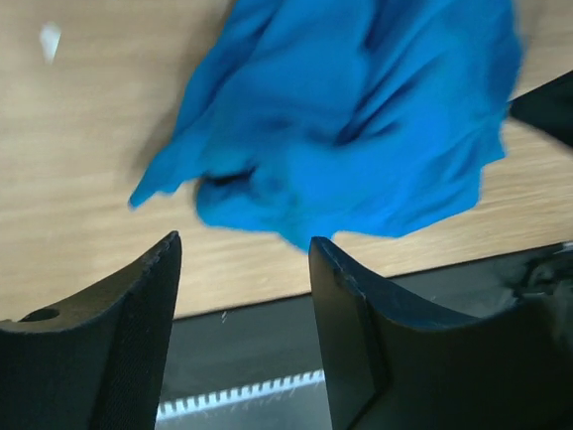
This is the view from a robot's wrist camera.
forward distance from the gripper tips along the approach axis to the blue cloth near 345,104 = 11.8 cm
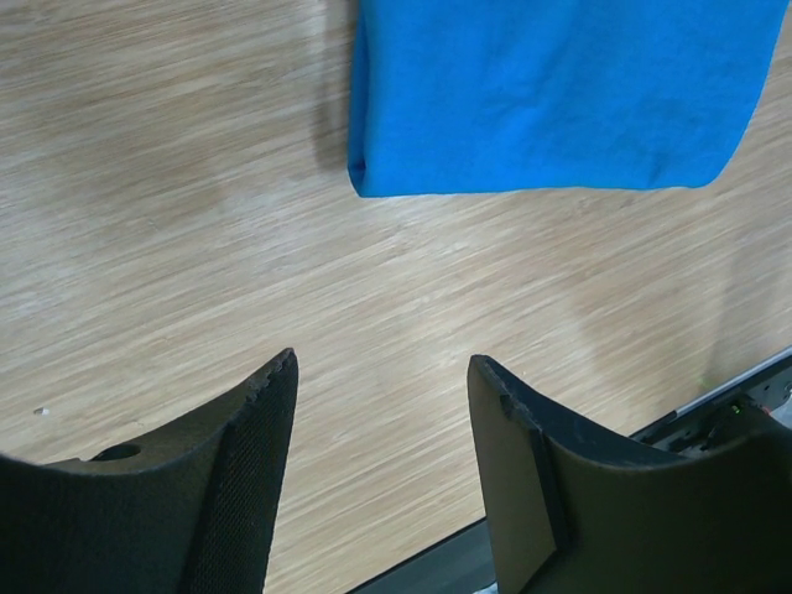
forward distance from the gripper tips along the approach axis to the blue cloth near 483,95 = 9.0 cm
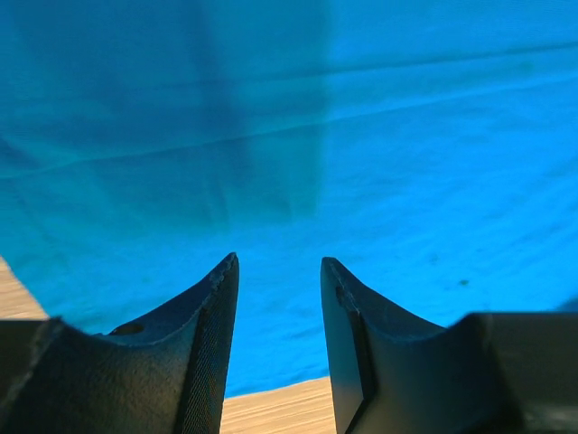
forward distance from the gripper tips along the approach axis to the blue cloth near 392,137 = 4.2 cm
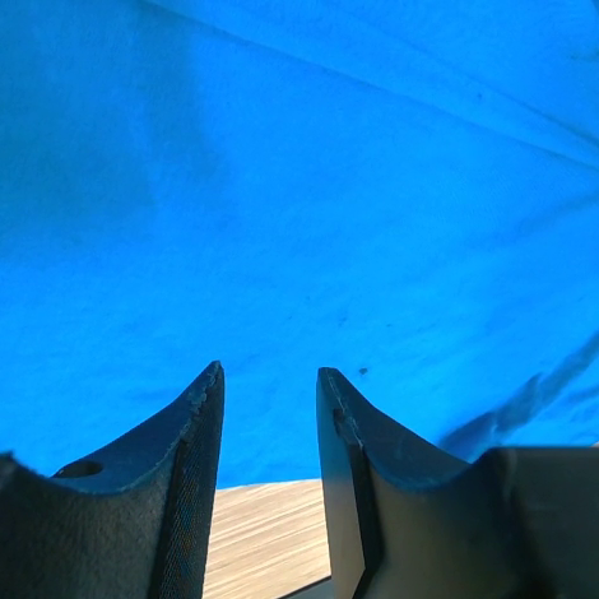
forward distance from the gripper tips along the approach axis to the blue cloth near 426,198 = 10.4 cm
